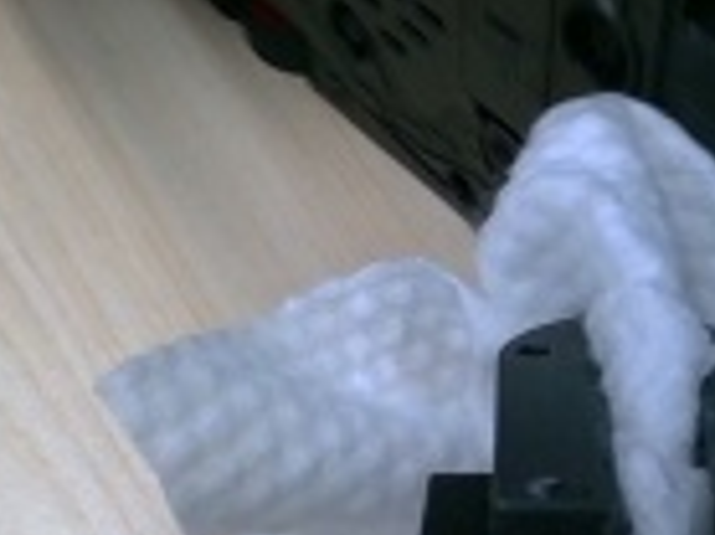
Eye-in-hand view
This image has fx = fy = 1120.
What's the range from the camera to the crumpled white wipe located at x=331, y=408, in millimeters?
88 mm.
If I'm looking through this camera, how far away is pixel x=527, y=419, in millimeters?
80 mm.
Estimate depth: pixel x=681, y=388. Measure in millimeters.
86 mm.
